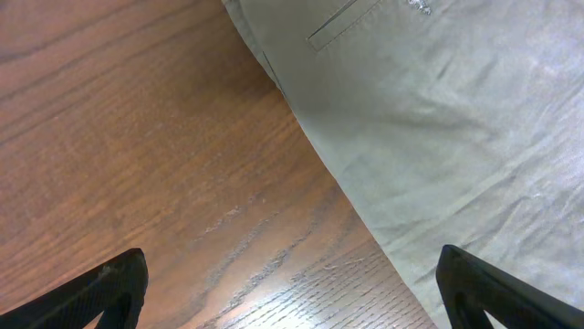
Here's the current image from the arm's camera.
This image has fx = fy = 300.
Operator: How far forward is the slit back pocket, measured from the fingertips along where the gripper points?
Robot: 13.8cm
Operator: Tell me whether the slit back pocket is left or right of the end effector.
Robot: Right
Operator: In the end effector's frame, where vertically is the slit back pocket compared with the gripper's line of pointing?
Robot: 7.5cm up
